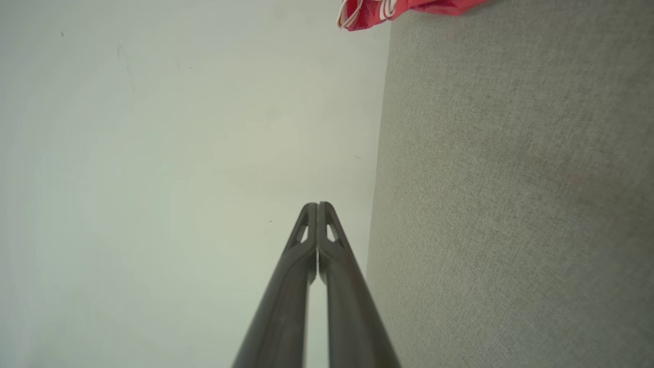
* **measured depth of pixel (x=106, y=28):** 354mm
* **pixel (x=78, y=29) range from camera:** 352mm
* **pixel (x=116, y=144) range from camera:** 398mm
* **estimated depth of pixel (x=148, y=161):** 408mm
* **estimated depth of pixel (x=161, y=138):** 402mm
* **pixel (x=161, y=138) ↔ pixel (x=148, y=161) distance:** 44mm
